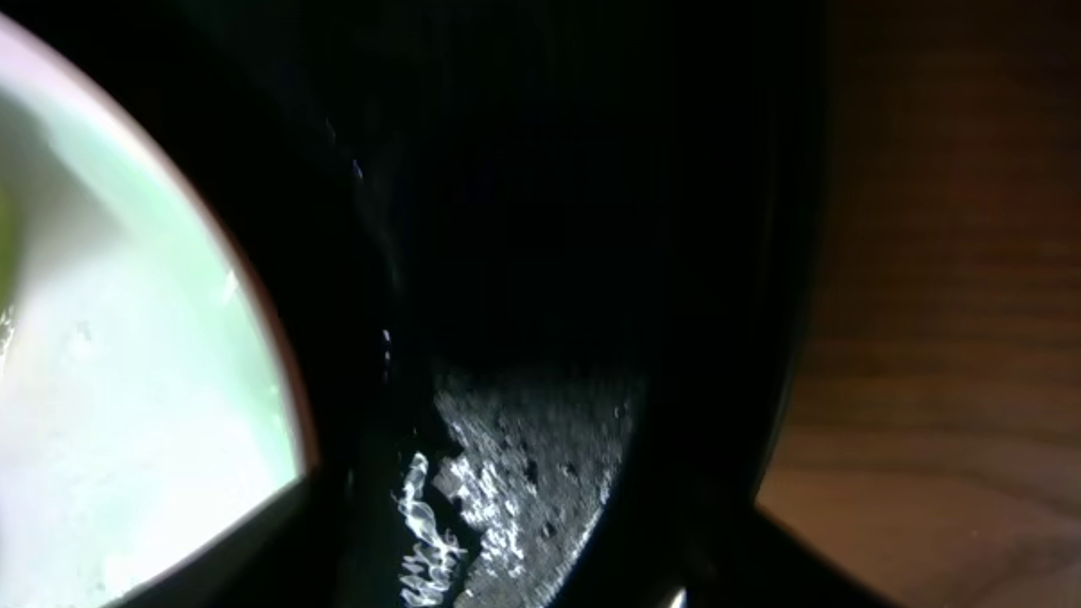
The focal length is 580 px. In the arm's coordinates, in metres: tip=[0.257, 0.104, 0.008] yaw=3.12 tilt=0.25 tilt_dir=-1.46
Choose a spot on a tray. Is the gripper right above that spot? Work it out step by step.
Tray: at (544, 207)
Spot straight below the gripper: (505, 450)
Gap right in the image ≈ 0.007 m
Gap up in the image ≈ 0.048 m
Image right, in the arm's axes = (cos(yaw), sin(yaw)) = (cos(3.12), sin(3.12)) = (-1.000, 0.022)
Image up, in the arm's axes = (-sin(yaw), cos(yaw)) = (-0.022, -1.000)
Move = gap right × image right + gap up × image up = 0.007 × (-1.000, 0.022) + 0.048 × (-0.022, -1.000) = (-0.008, -0.048) m
Target = tip + move = (0.257, 0.104) + (-0.008, -0.048) = (0.249, 0.056) m
Length of the move = √((-0.008)² + (-0.048)²) = 0.049 m
Lined up (within 0.02 m)? 0.049 ≥ 0.02, so no
